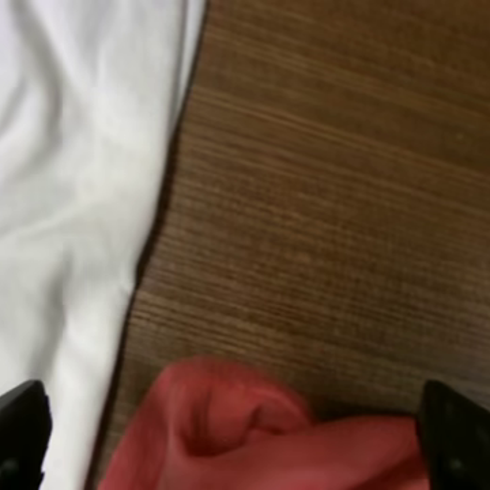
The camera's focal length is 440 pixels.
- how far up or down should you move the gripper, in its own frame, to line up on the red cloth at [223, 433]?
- Down 3.9 centimetres.
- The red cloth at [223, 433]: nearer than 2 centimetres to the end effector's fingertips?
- No.
